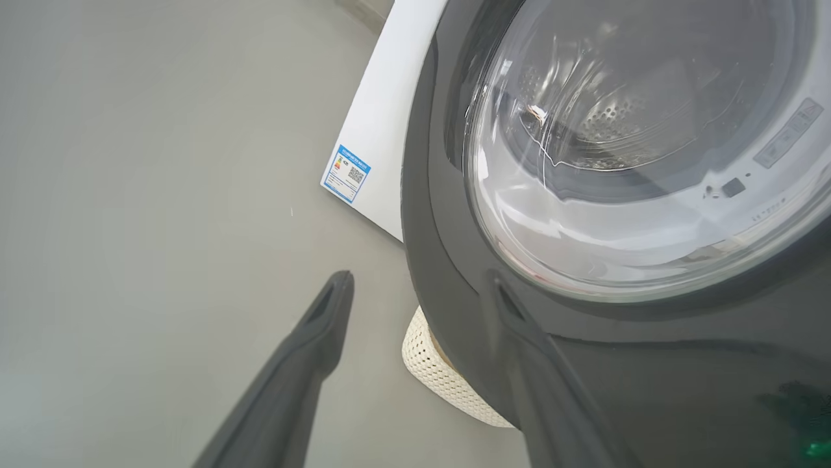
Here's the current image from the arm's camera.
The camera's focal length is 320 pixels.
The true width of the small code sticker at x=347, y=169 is 7.2 cm.
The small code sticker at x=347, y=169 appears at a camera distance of 63.3 cm.
